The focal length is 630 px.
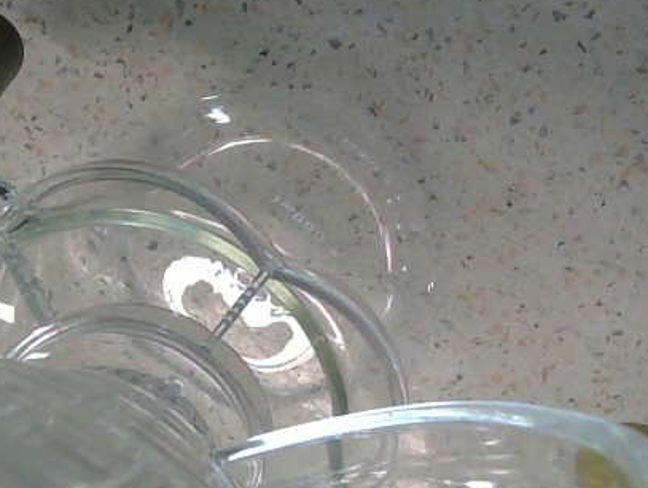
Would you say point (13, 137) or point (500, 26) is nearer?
point (500, 26)

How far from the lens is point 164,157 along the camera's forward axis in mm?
212

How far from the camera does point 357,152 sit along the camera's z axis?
0.204 metres

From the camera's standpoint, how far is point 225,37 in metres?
0.201

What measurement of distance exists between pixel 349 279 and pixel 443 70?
0.249 feet

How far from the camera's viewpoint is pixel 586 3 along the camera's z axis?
186 millimetres

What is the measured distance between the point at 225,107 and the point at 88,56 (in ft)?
0.156

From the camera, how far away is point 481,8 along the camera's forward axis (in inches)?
7.49

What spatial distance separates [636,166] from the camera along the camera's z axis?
195mm

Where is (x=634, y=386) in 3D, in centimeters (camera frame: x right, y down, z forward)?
(10.8, 5.0, 21.0)

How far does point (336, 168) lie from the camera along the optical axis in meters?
0.206

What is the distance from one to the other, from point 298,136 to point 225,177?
0.093 ft

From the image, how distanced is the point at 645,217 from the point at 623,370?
5.4cm

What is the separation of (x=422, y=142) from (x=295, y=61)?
0.160 ft

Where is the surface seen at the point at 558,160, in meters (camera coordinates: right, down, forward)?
(0.076, -0.027, 0.197)

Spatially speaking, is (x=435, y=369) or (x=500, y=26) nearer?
(x=500, y=26)

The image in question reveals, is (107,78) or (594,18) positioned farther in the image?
(107,78)

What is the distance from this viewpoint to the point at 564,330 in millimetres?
209

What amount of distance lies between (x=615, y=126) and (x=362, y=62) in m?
0.084

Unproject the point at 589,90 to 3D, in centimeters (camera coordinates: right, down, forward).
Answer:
(8.5, -4.9, 19.2)

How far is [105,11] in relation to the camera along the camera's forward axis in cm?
20.4
